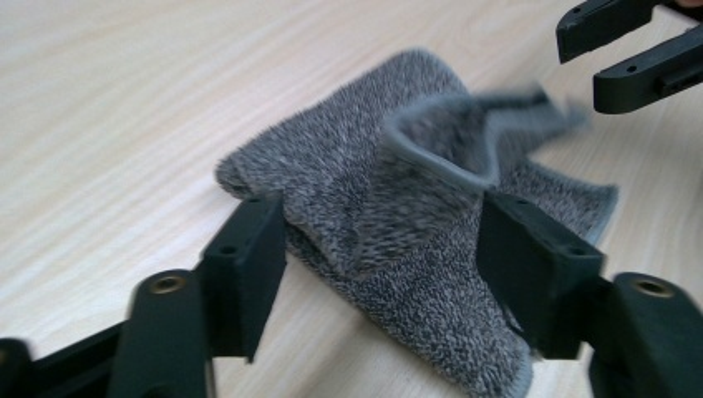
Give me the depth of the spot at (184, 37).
9.3 in
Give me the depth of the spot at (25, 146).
6.9 in
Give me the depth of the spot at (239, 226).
3.2 in
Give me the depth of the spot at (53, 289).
5.6 in
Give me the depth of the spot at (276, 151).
6.8 in
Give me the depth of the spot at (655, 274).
7.4 in
